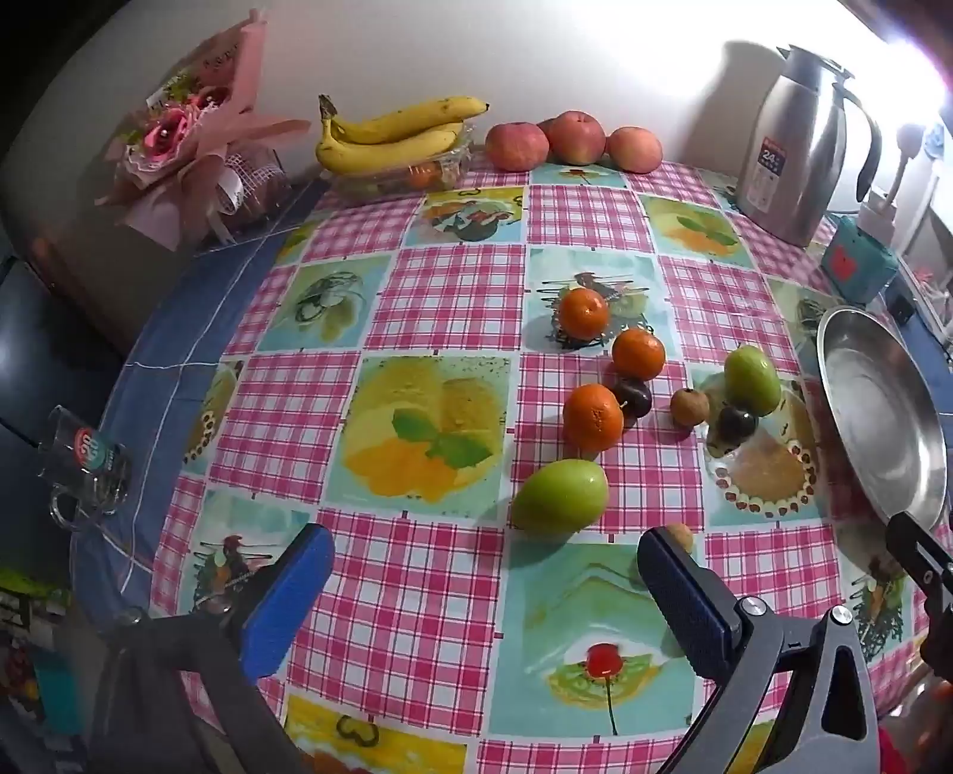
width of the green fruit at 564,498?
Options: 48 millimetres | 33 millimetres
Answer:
48 millimetres
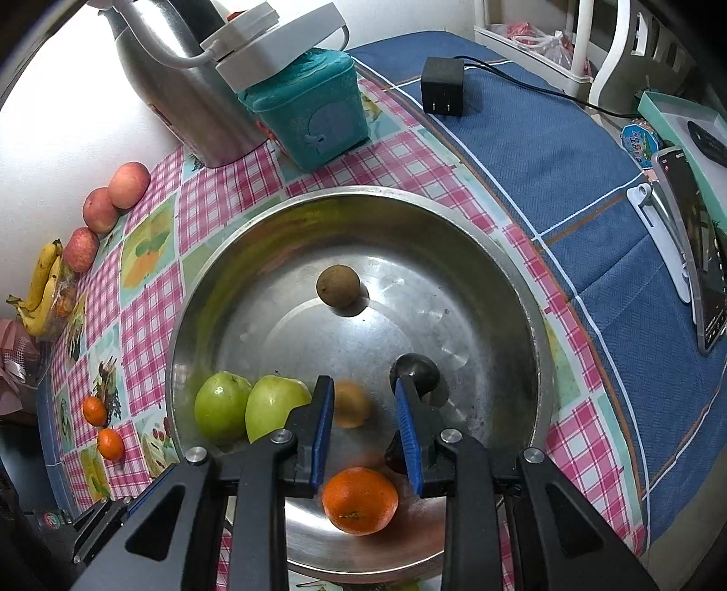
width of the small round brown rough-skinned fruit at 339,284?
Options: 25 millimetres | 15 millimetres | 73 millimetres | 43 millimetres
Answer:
25 millimetres
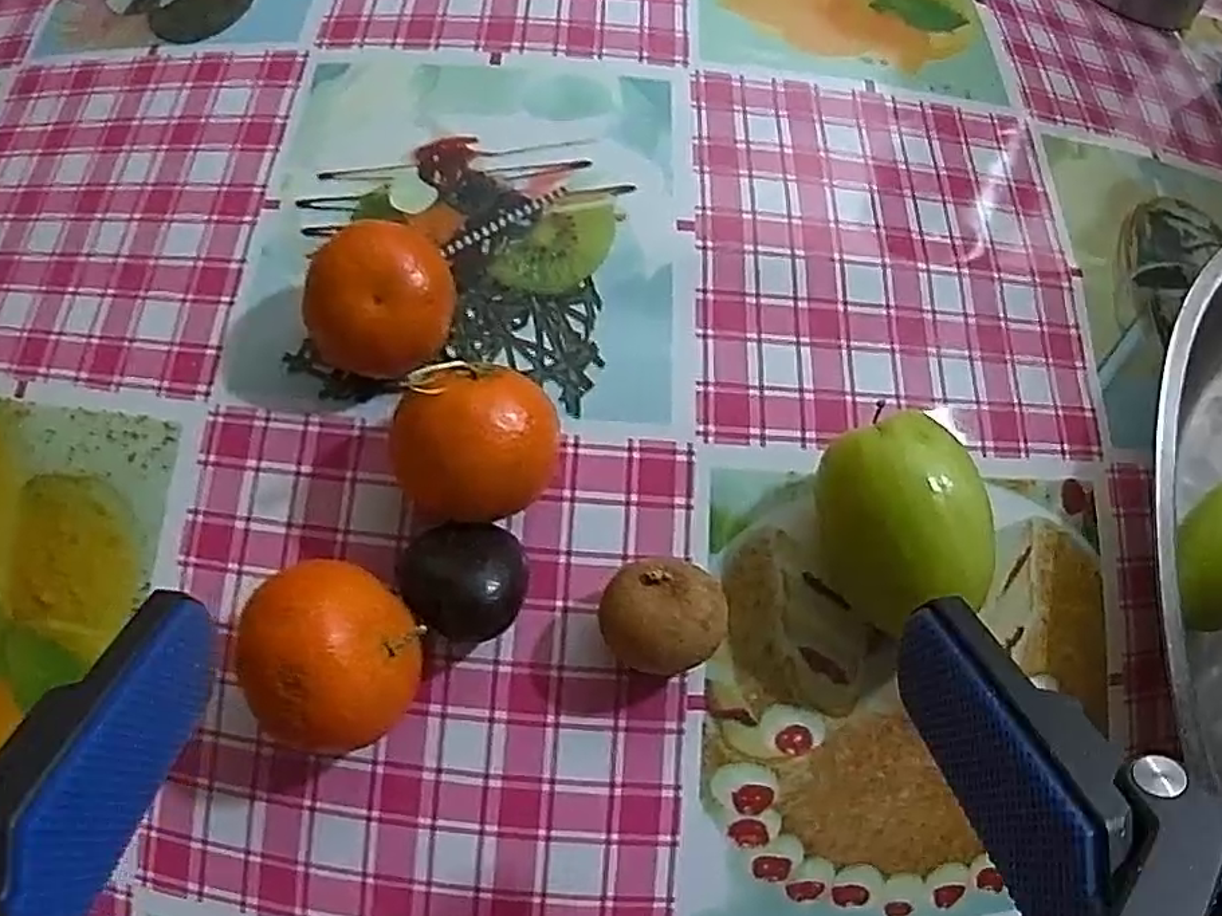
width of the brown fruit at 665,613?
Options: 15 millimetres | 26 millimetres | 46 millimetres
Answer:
26 millimetres
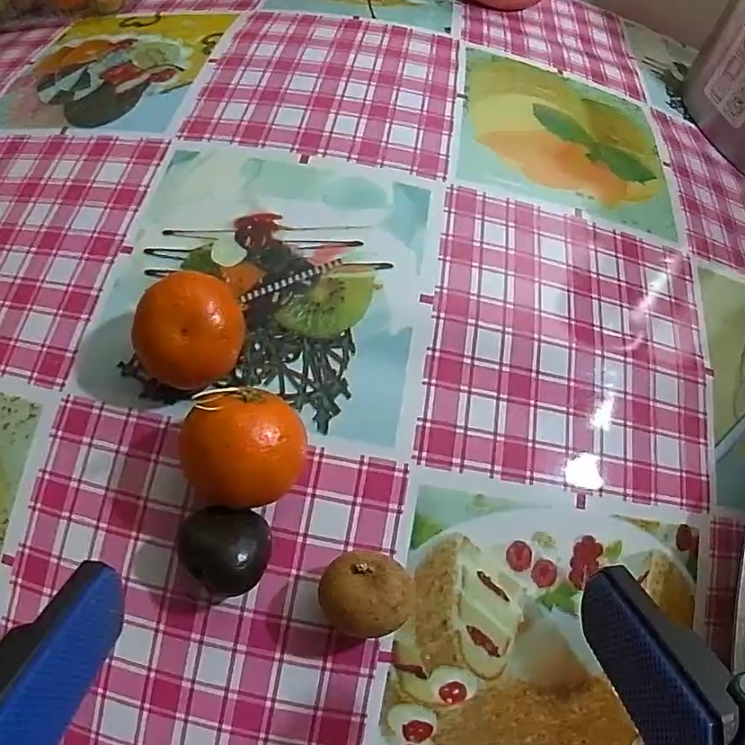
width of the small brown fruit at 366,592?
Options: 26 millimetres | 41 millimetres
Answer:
26 millimetres
